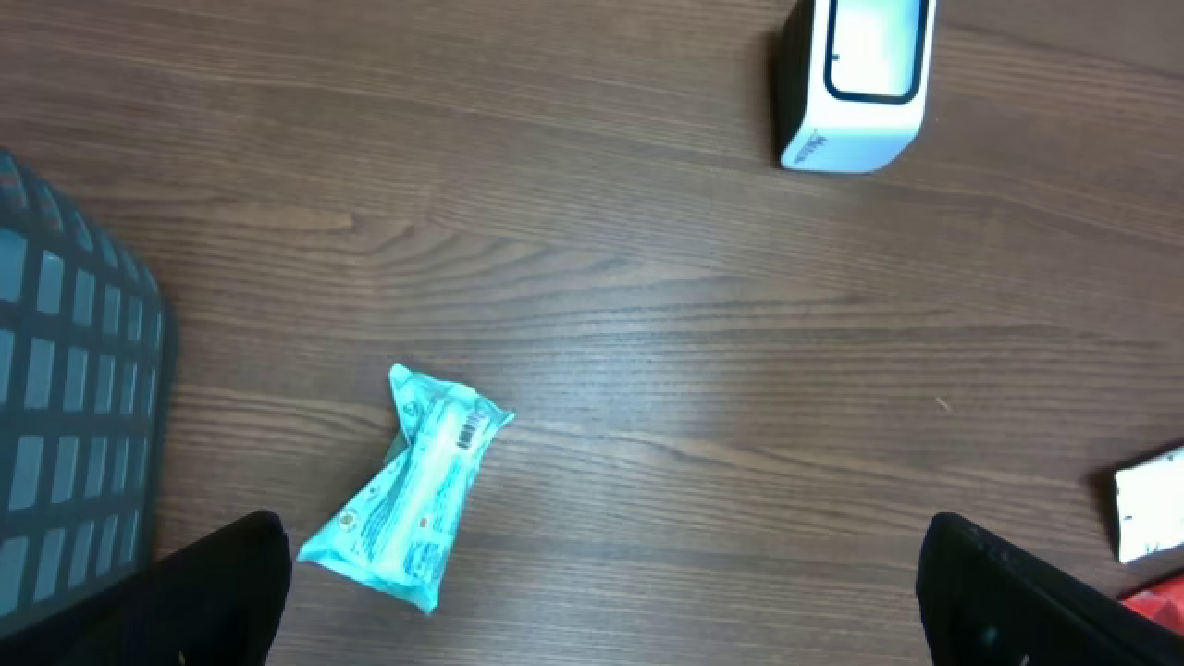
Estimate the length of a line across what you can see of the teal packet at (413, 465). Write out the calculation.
True size ~ 12.2 cm
Endpoints: (365, 584), (448, 382)
Apparent size = sqrt((448 - 365)**2 + (584 - 382)**2) = 218 px
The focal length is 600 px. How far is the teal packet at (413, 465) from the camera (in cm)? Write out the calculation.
Depth = focal length * true size / apparent size = 600 * 12.2 / 218 = 33.6 cm
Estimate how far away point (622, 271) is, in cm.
42.3
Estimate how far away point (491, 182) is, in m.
0.42
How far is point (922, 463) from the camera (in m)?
0.44
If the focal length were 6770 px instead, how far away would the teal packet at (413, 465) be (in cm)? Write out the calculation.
Depth = focal length * true size / apparent size = 6770 * 12.2 / 218 = 378.9 cm
